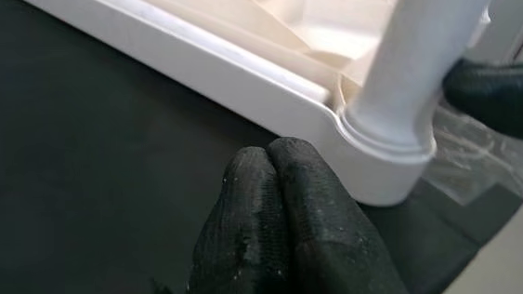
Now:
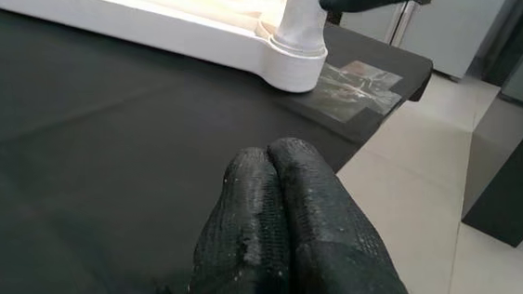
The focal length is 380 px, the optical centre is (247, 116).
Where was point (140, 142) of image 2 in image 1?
[171, 216]
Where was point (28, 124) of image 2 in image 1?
[36, 172]
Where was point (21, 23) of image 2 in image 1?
[78, 33]
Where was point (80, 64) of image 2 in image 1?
[126, 89]
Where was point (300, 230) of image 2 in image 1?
on the gripper
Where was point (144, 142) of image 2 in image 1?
[176, 217]
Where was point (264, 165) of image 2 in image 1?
on the gripper
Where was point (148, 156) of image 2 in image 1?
[176, 242]
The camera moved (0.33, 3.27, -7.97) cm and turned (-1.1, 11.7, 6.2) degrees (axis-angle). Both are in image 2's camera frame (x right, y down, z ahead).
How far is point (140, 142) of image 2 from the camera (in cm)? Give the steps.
Same point in image 1: (171, 216)
Lens distortion: small
Without the rotation = (171, 216) rotated by (1.1, -11.7, -6.2) degrees = (98, 227)
Disparity in y = 227 − 142 = 85 px
Pixels from centre = 227 − 116 = 111 px
Depth = (focal length × move down − pixels from centre × move ahead) / disparity = (380 × 3.27 − 111 × (-7.97)) / 85 = (1242.6 − (-884.67)) / 85 = 2127.27 / 85 = 25.0 cm
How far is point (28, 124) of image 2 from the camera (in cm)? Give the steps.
Same point in image 1: (36, 172)
Lens distortion: small
Without the rotation = (36, 172) rotated by (1.1, -11.7, -6.2) degrees = (-71, 203)
Disparity in x = -71 − 28 = -99 px
Pixels from centre = -71 − 247 = -318 px
Depth = (focal length × move right − pixels from centre × move ahead) / disparity = (380 × 0.33 − (-318) × (-7.97)) / (-99) = (125.4 − 2534.46) / (-99) = -2409.06 / (-99) = 24.3 cm
